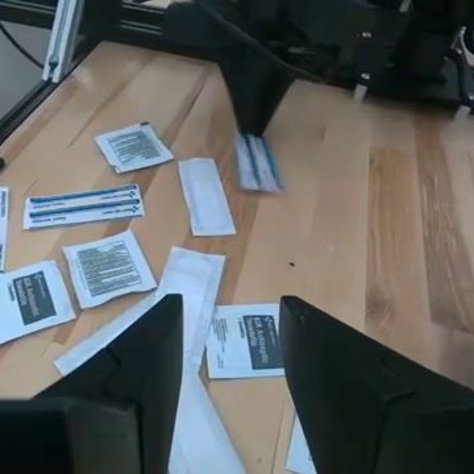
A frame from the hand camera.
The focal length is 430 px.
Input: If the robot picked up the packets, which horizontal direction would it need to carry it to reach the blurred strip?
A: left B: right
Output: B
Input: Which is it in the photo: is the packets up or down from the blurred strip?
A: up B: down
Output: B
